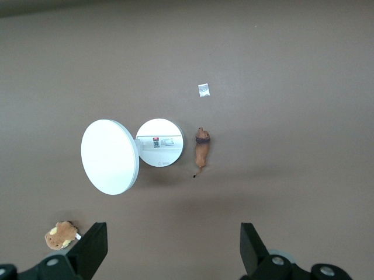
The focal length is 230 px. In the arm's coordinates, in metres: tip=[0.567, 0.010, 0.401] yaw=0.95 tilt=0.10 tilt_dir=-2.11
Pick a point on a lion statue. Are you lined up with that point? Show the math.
Lion statue: pixel (201, 151)
Spot straight below the gripper: (200, 154)
Offset right in the image ≈ 0.003 m
Offset up in the image ≈ 0.007 m
Image right, in the arm's axes = (cos(yaw), sin(yaw)) = (cos(0.95), sin(0.95)) = (0.582, 0.813)
Image up, in the arm's axes = (-sin(yaw), cos(yaw)) = (-0.813, 0.582)
Move = offset right * image right + offset up * image up = 0.003 * (0.582, 0.813) + 0.007 * (-0.813, 0.582) = (-0.004, 0.007) m
Target = tip + move = (0.567, 0.010) + (-0.004, 0.007) = (0.563, 0.017) m
Distance to move = sqrt((-0.004)^2 + 0.007^2) = 0.008 m
Lined up (within 0.02 m)? 0.008 < 0.02, so yes
